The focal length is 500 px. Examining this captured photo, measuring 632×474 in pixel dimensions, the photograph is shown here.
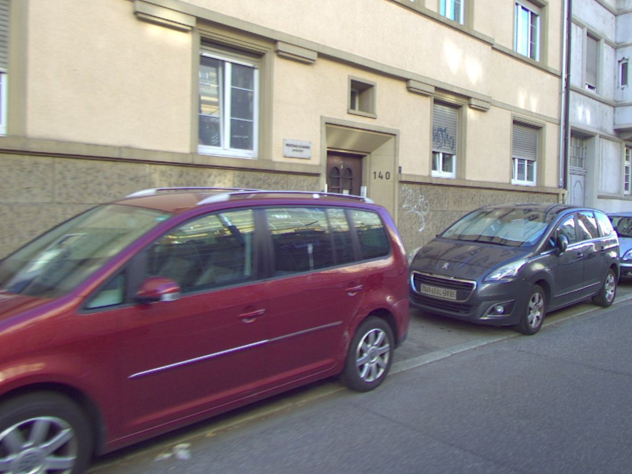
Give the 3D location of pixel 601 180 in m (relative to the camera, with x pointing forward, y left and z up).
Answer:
(17.45, -9.98, 1.91)

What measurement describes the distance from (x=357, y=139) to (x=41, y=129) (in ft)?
18.5

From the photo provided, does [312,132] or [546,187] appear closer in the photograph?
[312,132]

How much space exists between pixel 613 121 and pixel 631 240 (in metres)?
9.67

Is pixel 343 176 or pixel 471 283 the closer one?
pixel 471 283

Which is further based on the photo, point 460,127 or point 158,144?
point 460,127

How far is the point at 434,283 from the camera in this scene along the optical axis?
653cm

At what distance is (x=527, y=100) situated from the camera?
1385 centimetres

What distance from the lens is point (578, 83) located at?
51.5 ft

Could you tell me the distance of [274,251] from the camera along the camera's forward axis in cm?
355

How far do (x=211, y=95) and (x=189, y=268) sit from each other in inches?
170

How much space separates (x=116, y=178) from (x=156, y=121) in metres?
0.96

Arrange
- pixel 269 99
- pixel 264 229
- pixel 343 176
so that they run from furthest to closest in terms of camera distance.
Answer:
pixel 343 176, pixel 269 99, pixel 264 229

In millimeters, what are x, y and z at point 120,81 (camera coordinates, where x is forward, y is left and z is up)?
(6609, 2615, 2010)

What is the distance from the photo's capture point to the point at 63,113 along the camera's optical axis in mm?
6187

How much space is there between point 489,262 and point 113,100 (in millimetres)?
5261

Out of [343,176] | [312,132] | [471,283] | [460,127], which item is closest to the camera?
[471,283]

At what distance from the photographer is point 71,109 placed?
623 centimetres

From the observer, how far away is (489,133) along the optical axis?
12.6m

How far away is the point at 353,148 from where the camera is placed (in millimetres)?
10025

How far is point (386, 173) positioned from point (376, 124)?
1.04 metres

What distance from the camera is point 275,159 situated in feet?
26.9

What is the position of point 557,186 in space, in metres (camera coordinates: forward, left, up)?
(14.94, -7.22, 1.47)
